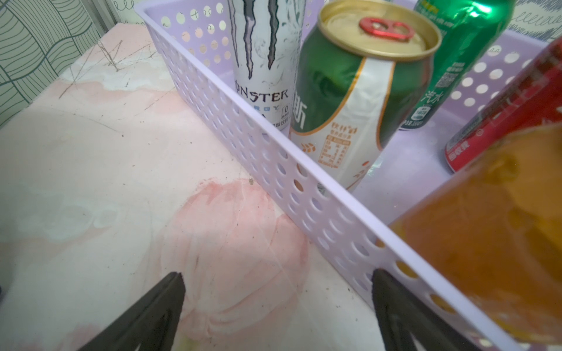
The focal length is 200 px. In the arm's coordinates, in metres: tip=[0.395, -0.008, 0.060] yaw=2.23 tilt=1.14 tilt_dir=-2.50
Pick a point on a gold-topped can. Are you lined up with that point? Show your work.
Gold-topped can: pixel (371, 44)
Going straight down, the gripper lands at: (275, 297)
Error right in the image: about 0.038 m
Error up in the image: about 0.070 m
Image right, in the arm's axes = (cos(yaw), sin(yaw)) = (cos(2.23), sin(2.23)) = (-0.612, 0.790)
Image up, in the arm's axes = (-sin(yaw), cos(yaw)) = (-0.790, -0.612)
Move = error right * image right + error up * image up = 0.038 * (-0.612, 0.790) + 0.070 * (-0.790, -0.612) = (-0.079, -0.013) m
Goal = tip + move = (0.395, -0.008) + (-0.079, -0.013) = (0.316, -0.021) m
Distance to move = sqrt((-0.079)^2 + (-0.013)^2) = 0.080 m
Lined up (within 0.02 m)? 0.080 >= 0.02, so no
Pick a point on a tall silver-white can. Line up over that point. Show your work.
Tall silver-white can: pixel (266, 22)
Going straight down, the gripper lands at: (275, 297)
Error right in the image: about -0.008 m
Error up in the image: about 0.128 m
Image right, in the arm's axes = (cos(yaw), sin(yaw)) = (cos(2.23), sin(2.23)) = (-0.612, 0.790)
Image up, in the arm's axes = (-sin(yaw), cos(yaw)) = (-0.790, -0.612)
Move = error right * image right + error up * image up = -0.008 * (-0.612, 0.790) + 0.128 * (-0.790, -0.612) = (-0.096, -0.085) m
Goal = tip + move = (0.395, -0.008) + (-0.096, -0.085) = (0.299, -0.093) m
Distance to move = sqrt((-0.096)^2 + (-0.085)^2) = 0.128 m
Lined up before the move (within 0.02 m)? 0.128 >= 0.02, so no
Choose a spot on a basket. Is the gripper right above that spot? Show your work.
Basket: pixel (188, 26)
Going straight down, the gripper lands at: (275, 297)
Error right in the image: about -0.091 m
Error up in the image: about 0.214 m
Image right, in the arm's axes = (cos(yaw), sin(yaw)) = (cos(2.23), sin(2.23)) = (-0.612, 0.790)
Image up, in the arm's axes = (-sin(yaw), cos(yaw)) = (-0.790, -0.612)
Move = error right * image right + error up * image up = -0.091 * (-0.612, 0.790) + 0.214 * (-0.790, -0.612) = (-0.113, -0.203) m
Goal = tip + move = (0.395, -0.008) + (-0.113, -0.203) = (0.282, -0.211) m
Distance to move = sqrt((-0.113)^2 + (-0.203)^2) = 0.232 m
Lined up (within 0.02 m)? 0.232 >= 0.02, so no
